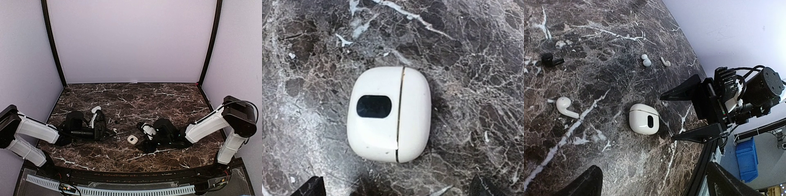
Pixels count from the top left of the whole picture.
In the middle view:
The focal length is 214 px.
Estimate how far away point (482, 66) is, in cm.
13.3
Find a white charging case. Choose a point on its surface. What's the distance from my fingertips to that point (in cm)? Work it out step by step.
Where the fingertips would meet: pixel (397, 189), depth ≈ 9.4 cm
White charging case: pixel (389, 113), depth ≈ 10.5 cm
Ahead = object depth − fingertip depth = 10.5 − 9.4 = 1.1 cm
Right of the fingertips ≈ -0.4 cm
Down from the fingertips ≈ -3.6 cm
Straight-line distance = √(ahead² + right² + down²) = √(1.1² + (-0.4)² + (-3.6)²) = 3.8 cm
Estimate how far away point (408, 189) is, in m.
0.110
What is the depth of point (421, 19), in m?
0.155
